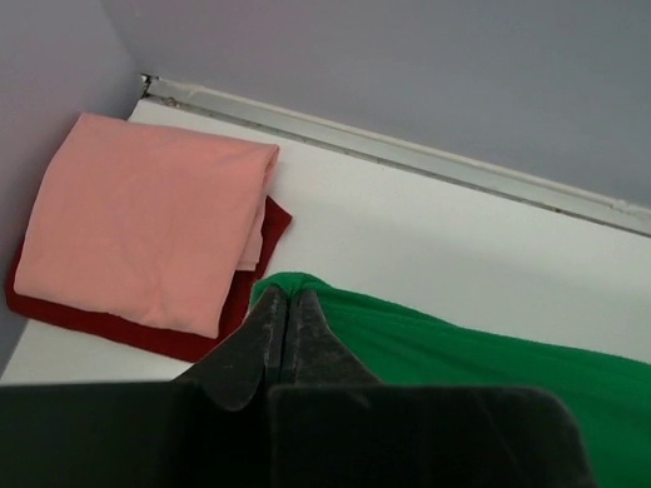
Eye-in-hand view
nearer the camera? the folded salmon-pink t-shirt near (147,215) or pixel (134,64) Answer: The folded salmon-pink t-shirt near (147,215).
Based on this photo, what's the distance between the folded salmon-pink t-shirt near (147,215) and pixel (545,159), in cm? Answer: 43.3 centimeters
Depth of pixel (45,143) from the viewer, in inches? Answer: I'd say 19.9 inches.
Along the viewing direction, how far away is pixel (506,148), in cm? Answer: It's roughly 55.1 centimeters from the lens.
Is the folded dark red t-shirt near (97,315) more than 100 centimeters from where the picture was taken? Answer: no
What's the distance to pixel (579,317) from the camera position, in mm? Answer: Roughly 525 millimeters from the viewpoint.
